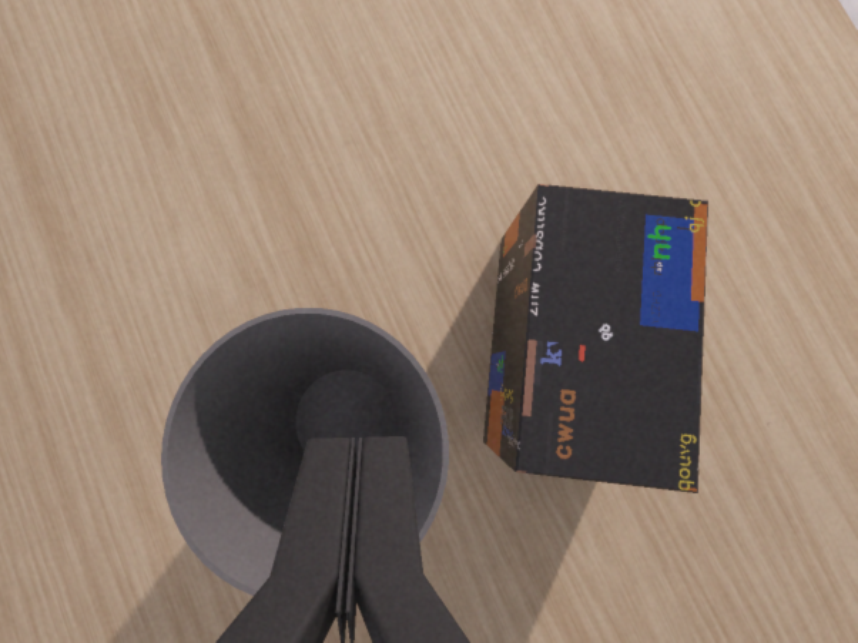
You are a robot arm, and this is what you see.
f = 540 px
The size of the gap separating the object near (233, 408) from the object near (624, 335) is 3 cm.
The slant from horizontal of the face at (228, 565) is 83 degrees.
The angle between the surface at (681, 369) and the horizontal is 0 degrees.
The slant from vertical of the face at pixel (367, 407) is 90 degrees.
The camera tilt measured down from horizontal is 84 degrees.
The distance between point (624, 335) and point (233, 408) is 14 cm.
